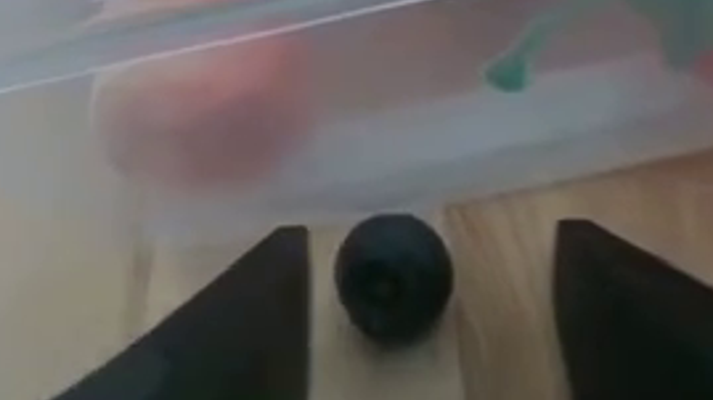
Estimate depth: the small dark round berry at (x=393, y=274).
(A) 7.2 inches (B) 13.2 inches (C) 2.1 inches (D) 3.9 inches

(D) 3.9 inches

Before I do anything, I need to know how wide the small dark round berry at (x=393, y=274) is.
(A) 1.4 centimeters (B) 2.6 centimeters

(A) 1.4 centimeters

